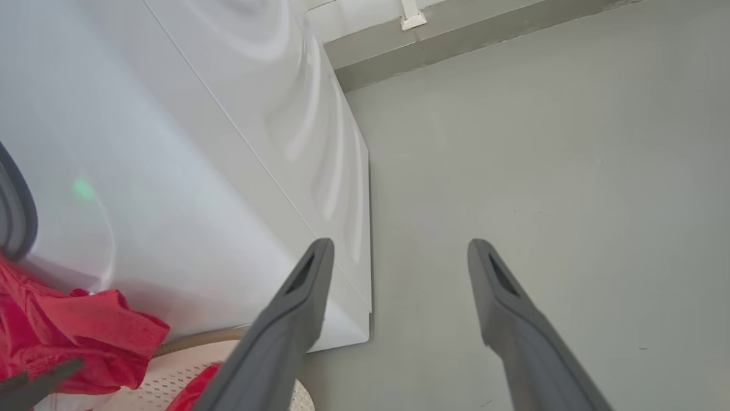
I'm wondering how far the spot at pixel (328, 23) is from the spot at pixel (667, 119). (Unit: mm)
882 millimetres
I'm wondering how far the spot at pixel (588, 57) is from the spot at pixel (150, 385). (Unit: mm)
990 millimetres
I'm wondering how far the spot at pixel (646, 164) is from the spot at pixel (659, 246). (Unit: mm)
154 millimetres
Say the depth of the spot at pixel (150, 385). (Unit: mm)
425 millimetres
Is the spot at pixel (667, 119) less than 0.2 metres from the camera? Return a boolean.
false
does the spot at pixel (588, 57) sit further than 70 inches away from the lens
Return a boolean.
false
